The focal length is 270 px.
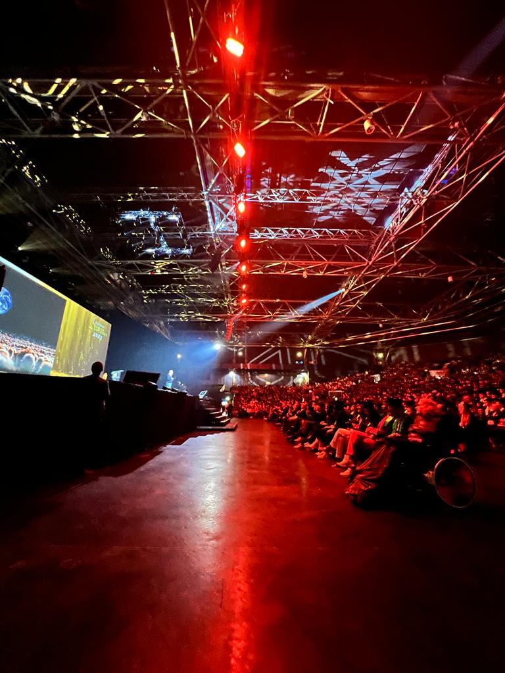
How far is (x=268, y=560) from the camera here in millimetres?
1735

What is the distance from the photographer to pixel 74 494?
2.68 metres

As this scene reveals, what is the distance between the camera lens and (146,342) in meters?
14.2

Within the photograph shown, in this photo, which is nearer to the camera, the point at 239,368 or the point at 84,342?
the point at 84,342

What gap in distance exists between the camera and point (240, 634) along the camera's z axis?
3.94 feet

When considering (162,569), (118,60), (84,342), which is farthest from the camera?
(84,342)

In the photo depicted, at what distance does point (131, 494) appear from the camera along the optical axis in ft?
9.08

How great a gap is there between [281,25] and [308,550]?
5562 mm

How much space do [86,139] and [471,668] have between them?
23.2ft

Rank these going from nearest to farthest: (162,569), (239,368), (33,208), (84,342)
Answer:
1. (162,569)
2. (33,208)
3. (84,342)
4. (239,368)

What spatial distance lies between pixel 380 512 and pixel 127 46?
20.5 ft

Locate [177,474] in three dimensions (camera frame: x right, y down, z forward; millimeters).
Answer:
(-974, 1797, 3582)

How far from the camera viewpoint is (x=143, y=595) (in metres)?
1.39

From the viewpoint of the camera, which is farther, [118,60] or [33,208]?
[33,208]

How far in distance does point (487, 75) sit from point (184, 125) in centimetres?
433

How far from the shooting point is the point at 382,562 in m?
1.73

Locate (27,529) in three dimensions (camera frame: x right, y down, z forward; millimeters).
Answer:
(-1604, 1374, 1955)

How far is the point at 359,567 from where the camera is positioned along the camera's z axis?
1.68 m

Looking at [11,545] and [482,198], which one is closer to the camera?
[11,545]

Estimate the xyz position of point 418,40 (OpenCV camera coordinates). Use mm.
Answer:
(2129, -3799, 3521)

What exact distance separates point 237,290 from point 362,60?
7004mm

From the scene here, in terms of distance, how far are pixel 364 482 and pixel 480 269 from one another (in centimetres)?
773

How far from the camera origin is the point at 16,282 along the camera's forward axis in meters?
6.75
